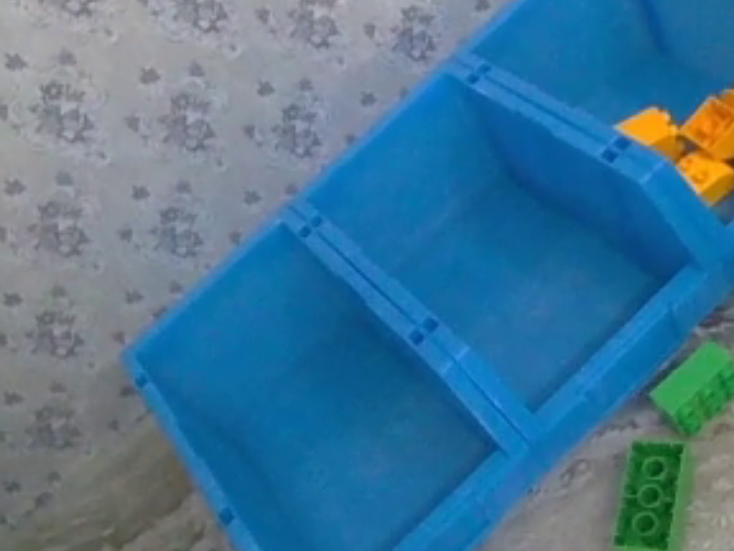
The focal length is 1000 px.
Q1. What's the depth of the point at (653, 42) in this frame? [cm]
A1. About 75 cm.

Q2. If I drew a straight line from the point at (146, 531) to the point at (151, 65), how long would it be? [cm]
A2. About 33 cm.

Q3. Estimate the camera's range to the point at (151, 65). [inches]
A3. About 26 in.

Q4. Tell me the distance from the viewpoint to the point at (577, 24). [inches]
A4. About 29 in.

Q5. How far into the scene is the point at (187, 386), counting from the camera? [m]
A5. About 0.69 m.

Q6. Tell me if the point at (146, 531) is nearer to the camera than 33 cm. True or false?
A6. False.

